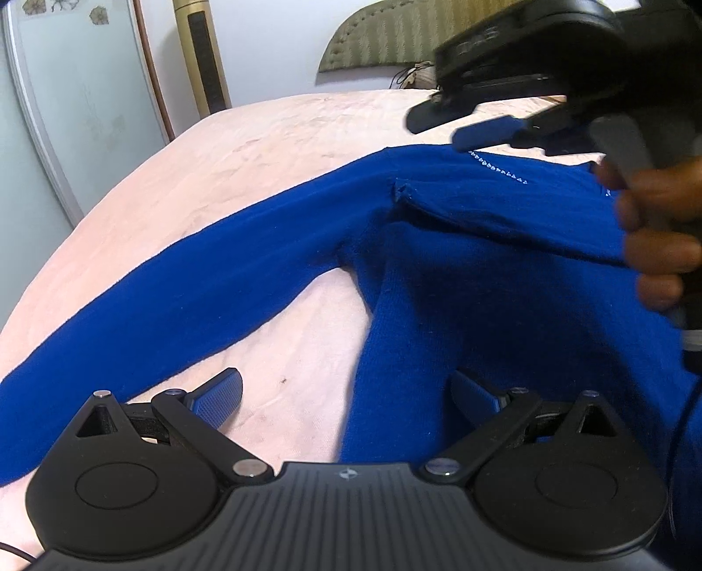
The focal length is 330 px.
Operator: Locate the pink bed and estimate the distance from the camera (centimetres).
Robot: (263,141), 41.3 cm
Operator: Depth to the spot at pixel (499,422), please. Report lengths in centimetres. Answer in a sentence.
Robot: The camera is separated from the spot at pixel (499,422) by 7.5 cm.
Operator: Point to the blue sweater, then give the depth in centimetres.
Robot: (461,272), 18.1 cm
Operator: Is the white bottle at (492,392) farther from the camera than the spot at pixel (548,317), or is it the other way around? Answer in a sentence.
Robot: I can't find the white bottle in this picture.
